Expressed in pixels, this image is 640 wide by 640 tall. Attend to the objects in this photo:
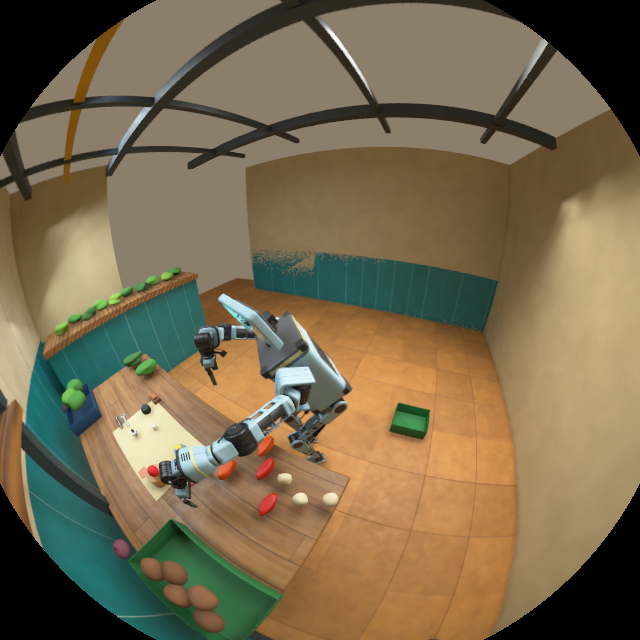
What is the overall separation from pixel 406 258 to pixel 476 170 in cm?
201.0

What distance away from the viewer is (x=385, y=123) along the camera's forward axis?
58.40 inches

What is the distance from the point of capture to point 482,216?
8.084 ft

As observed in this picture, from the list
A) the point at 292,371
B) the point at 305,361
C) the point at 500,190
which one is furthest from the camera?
the point at 500,190

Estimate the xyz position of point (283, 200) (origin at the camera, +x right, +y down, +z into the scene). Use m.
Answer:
(-0.736, -2.410, 3.875)

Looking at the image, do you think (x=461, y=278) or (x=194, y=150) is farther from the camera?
(x=461, y=278)

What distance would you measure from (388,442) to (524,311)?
219.8 cm

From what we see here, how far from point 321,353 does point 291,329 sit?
226 millimetres

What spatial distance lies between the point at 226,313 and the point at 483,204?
500.3 centimetres

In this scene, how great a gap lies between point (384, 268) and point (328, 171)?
204.5cm

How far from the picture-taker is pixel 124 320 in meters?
1.762

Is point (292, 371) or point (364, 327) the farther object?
point (364, 327)

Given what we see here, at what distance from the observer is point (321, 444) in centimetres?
167.6

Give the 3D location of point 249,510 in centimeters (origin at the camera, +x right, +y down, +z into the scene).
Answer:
(-28.0, 75.7, 59.3)

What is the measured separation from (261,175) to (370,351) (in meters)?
4.115

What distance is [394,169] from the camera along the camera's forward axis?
2780mm

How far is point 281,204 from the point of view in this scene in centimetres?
393.4

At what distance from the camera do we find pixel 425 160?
8.148ft

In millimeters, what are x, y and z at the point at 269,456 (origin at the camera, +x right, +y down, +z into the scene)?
(-232, 626, 840)

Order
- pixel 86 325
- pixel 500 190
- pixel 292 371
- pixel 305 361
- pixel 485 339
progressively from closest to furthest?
pixel 292 371 < pixel 305 361 < pixel 86 325 < pixel 500 190 < pixel 485 339

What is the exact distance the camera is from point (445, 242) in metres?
2.956

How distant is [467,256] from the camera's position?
2867mm

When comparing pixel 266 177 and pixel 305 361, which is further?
pixel 266 177
